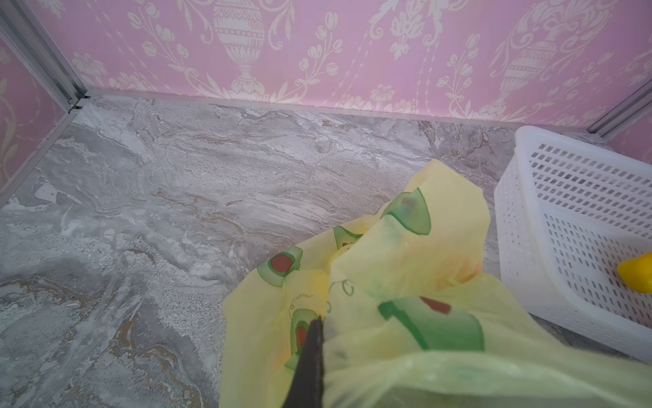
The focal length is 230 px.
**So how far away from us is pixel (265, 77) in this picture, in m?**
About 0.448 metres.

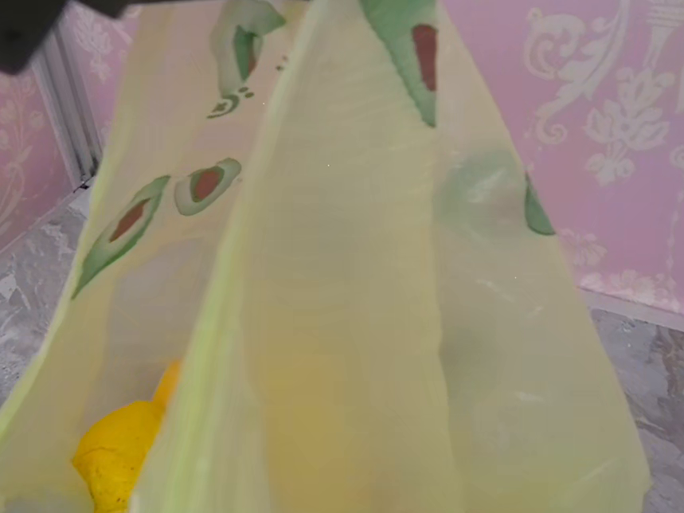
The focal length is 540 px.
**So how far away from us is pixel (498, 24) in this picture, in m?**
About 0.457 metres.

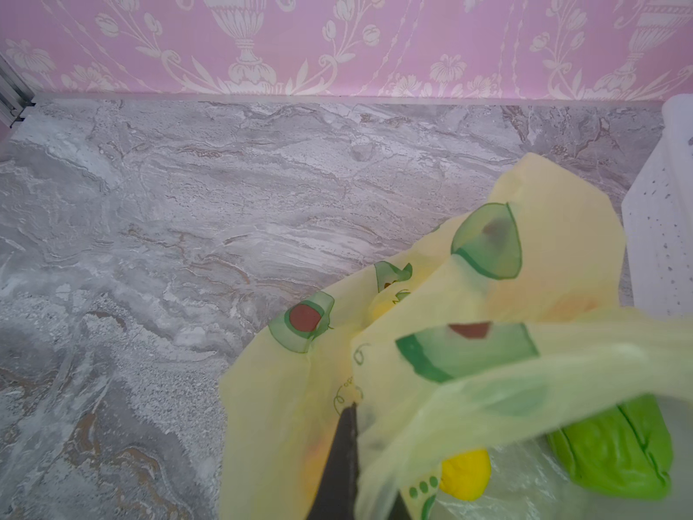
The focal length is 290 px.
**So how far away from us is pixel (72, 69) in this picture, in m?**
About 0.402 metres.

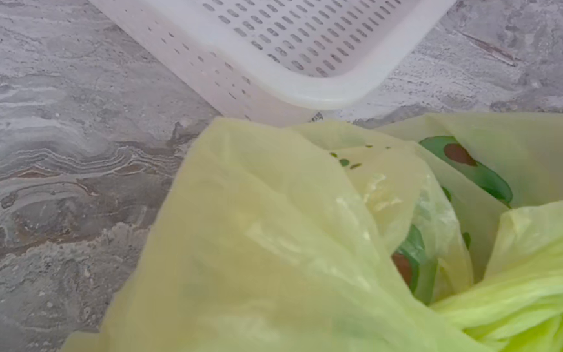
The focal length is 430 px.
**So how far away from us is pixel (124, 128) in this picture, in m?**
About 0.269 metres.

